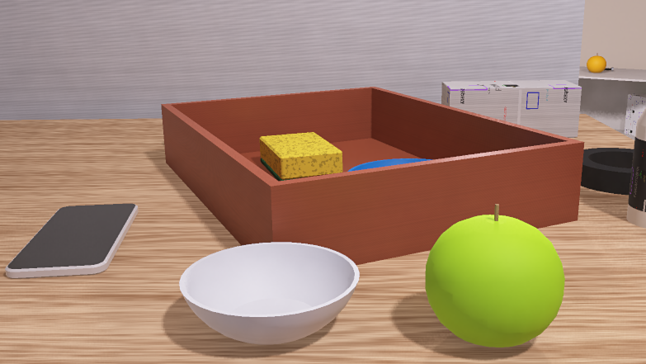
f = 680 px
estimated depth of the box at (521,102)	94.4 centimeters.
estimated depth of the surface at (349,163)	83.3 centimeters.
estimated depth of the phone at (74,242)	57.6 centimeters.
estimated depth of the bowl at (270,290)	47.9 centimeters.
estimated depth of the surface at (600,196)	69.4 centimeters.
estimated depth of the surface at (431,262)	40.9 centimeters.
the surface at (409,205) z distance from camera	54.4 centimeters.
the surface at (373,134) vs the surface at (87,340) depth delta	52.7 centimeters.
